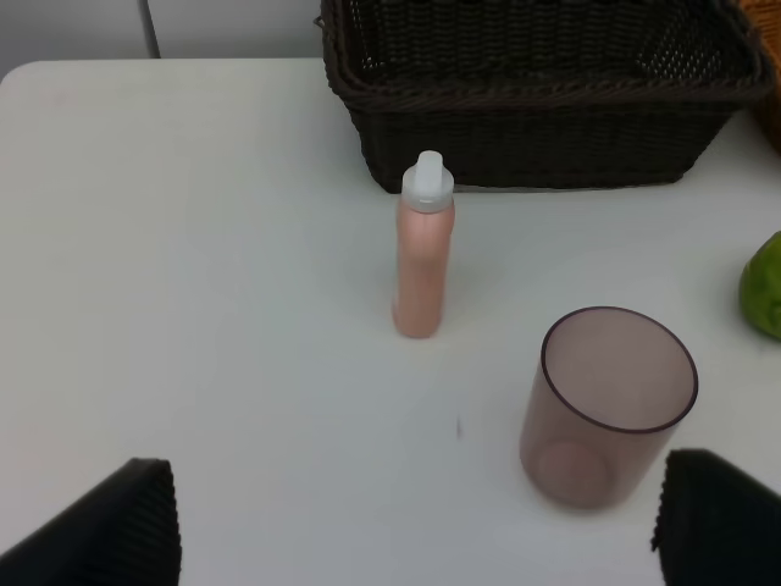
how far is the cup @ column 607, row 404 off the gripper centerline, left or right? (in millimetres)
About 111 mm to the right, I think.
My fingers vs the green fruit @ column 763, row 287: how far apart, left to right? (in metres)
Best guess: 0.223 m to the right.
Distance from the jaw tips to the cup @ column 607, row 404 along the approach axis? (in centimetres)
Approx. 24.3 cm.
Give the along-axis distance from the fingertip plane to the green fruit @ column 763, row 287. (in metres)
Approx. 0.321 m.
